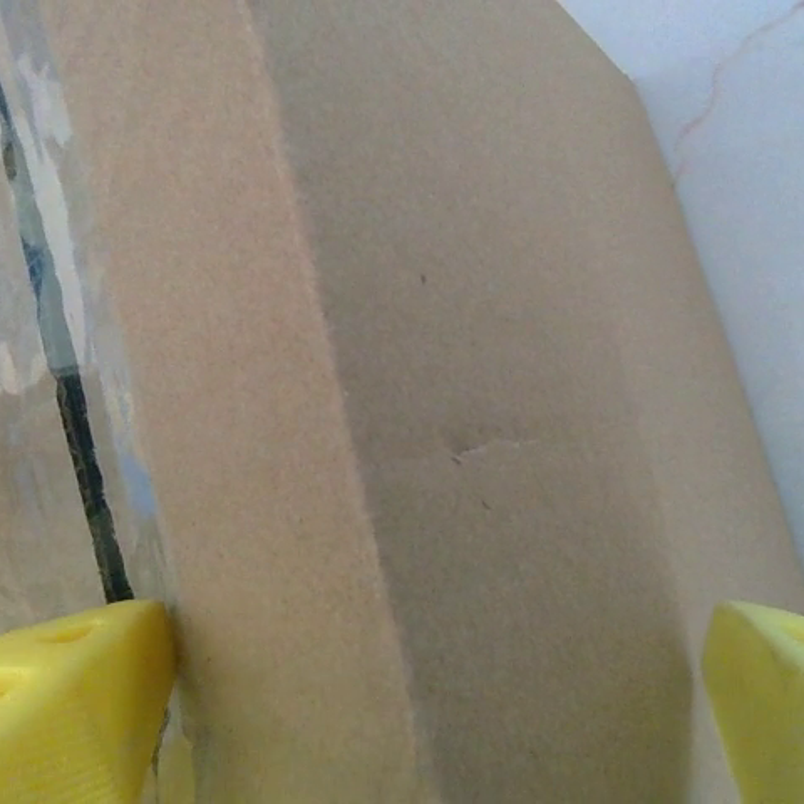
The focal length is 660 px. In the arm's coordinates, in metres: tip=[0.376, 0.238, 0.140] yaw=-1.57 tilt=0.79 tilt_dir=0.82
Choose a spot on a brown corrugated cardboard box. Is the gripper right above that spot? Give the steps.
Brown corrugated cardboard box: pixel (463, 486)
Going straight down, the gripper lands at: (438, 637)
Offset right in the picture: about 0.016 m
Offset up in the picture: about 0.024 m
Picture right, in the arm's axes = (cos(yaw), sin(yaw)) = (cos(-1.57), sin(-1.57)) = (0.001, -1.000)
Picture up, in the arm's axes = (-sin(yaw), cos(yaw)) = (1.000, 0.001)
Move = offset right * picture right + offset up * picture up = 0.016 * (0.001, -1.000) + 0.024 * (1.000, 0.001) = (0.024, -0.016) m
Target = tip + move = (0.376, 0.238) + (0.024, -0.016) = (0.400, 0.222) m
Length of the move = sqrt(0.024^2 + (-0.016)^2) = 0.029 m
Lined up (within 0.02 m)? 0.029 >= 0.02, so no
